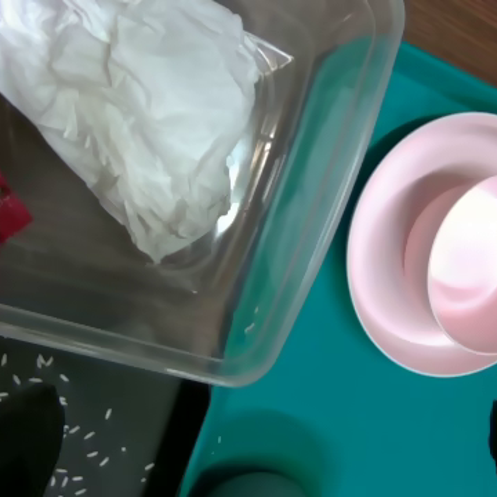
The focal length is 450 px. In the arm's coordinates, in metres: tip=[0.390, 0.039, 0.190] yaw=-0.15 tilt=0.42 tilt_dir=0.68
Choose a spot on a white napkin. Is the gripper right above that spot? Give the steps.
White napkin: at (129, 75)
Spot straight below the gripper: (187, 258)
Gap right in the picture ≈ -0.030 m
Gap up in the picture ≈ 0.098 m
Picture right, in the arm's axes = (cos(yaw), sin(yaw)) = (cos(-0.15), sin(-0.15)) = (0.989, -0.149)
Picture up, in the arm's axes = (-sin(yaw), cos(yaw)) = (0.149, 0.989)
Move = gap right × picture right + gap up × picture up = -0.030 × (0.989, -0.149) + 0.098 × (0.149, 0.989) = (-0.015, 0.101) m
Goal = tip + move = (0.390, 0.039) + (-0.015, 0.101) = (0.375, 0.140) m
Distance to move = √((-0.015)² + 0.101²) = 0.102 m
Lined up (within 0.02 m)? 0.102 ≥ 0.02, so no
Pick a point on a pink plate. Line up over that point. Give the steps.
Pink plate: at (472, 145)
Spot straight below the gripper: (187, 258)
Gap right in the picture ≈ 0.200 m
Gap up in the picture ≈ 0.075 m
Picture right, in the arm's axes = (cos(yaw), sin(yaw)) = (cos(-0.15), sin(-0.15)) = (0.989, -0.149)
Picture up, in the arm's axes = (-sin(yaw), cos(yaw)) = (0.149, 0.989)
Move = gap right × picture right + gap up × picture up = 0.200 × (0.989, -0.149) + 0.075 × (0.149, 0.989) = (0.209, 0.044) m
Goal = tip + move = (0.390, 0.039) + (0.209, 0.044) = (0.599, 0.083) m
Distance to move = √(0.209² + 0.044²) = 0.214 m
Lined up before moving (within 0.02 m)? 0.214 ≥ 0.02, so no
